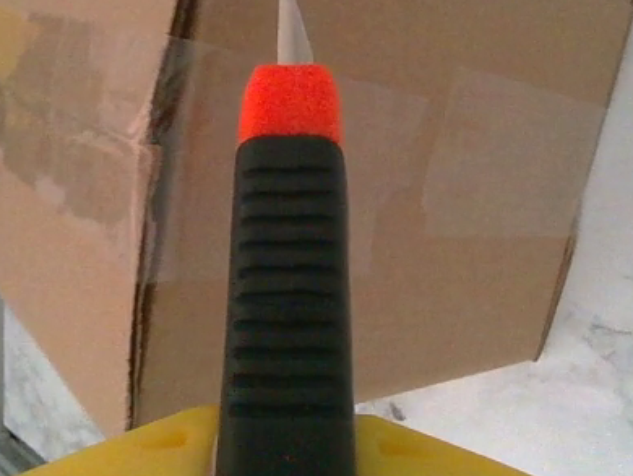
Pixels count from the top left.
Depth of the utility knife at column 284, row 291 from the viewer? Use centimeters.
It's about 7.1 centimeters away.

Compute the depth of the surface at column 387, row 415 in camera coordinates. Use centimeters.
It's roughly 29.7 centimeters from the lens.

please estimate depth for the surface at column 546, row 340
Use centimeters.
Looks like 24.0 centimeters.

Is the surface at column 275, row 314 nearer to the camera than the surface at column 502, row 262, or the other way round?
The surface at column 275, row 314.

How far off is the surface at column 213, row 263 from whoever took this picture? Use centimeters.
Somewhere near 13.0 centimeters.

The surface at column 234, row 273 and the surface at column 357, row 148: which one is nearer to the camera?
The surface at column 234, row 273 is closer to the camera.

